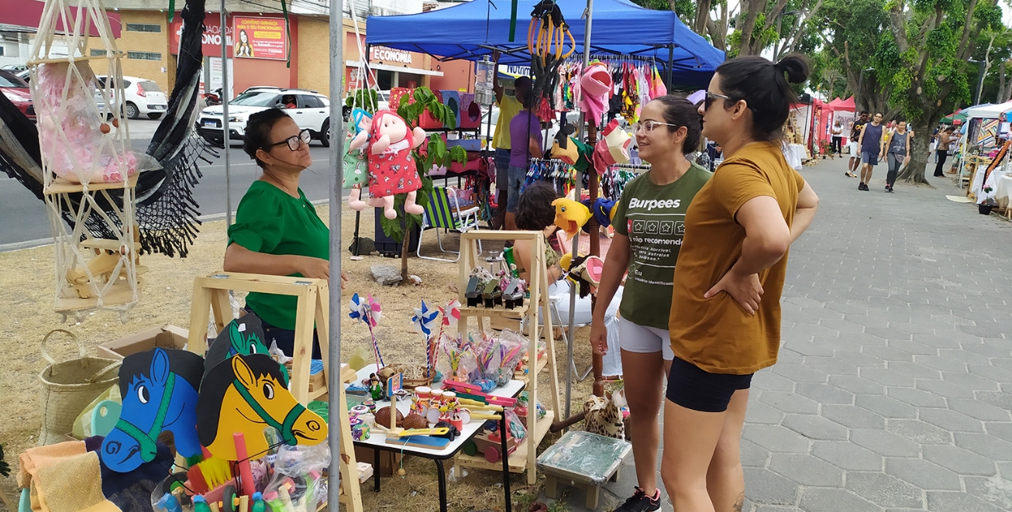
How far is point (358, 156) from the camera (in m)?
2.369
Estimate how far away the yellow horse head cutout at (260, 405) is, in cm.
158.4
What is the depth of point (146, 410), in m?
1.596
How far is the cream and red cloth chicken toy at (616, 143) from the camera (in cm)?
341.0
